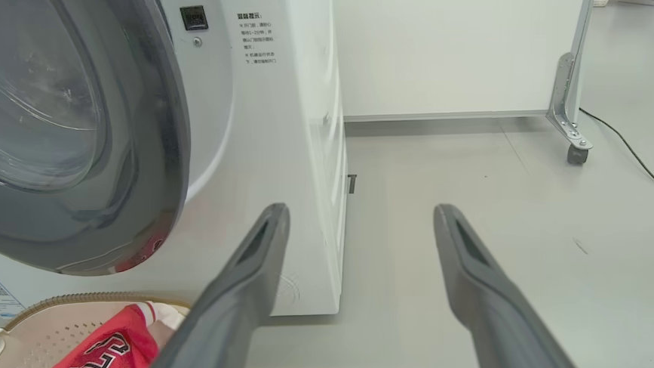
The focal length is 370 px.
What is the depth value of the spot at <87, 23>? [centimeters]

26.9 centimeters

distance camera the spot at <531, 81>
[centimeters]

91.6 centimeters

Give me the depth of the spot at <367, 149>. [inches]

41.0 inches

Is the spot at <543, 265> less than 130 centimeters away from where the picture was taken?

yes

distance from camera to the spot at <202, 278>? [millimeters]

506 millimeters

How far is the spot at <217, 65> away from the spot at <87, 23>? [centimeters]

11.6 centimeters

